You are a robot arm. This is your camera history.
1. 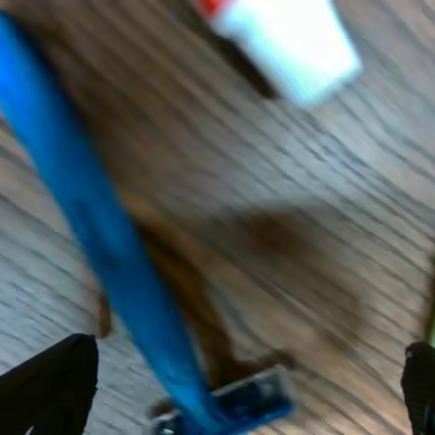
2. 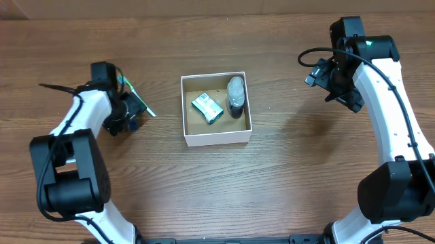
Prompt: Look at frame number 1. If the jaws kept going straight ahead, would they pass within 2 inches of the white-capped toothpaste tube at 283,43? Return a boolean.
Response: False

